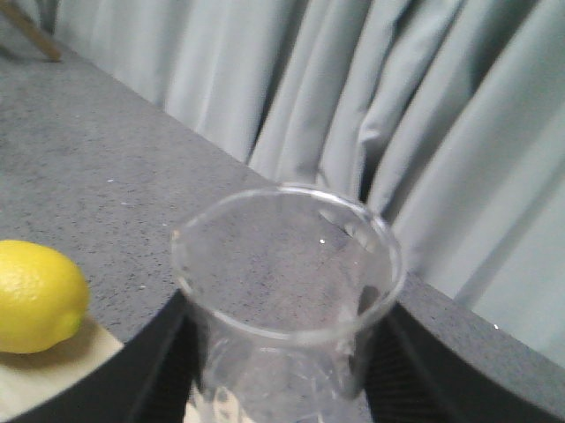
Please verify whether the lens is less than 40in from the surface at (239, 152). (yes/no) yes
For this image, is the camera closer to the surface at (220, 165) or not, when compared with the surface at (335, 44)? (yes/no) no
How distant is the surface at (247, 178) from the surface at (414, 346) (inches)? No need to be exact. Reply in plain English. The distance from the surface at (414, 346) to the surface at (247, 178) is 21in.
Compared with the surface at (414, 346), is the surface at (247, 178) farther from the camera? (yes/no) yes
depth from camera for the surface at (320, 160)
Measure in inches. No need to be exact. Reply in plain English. The distance between the lens and the surface at (320, 160) is 23in.
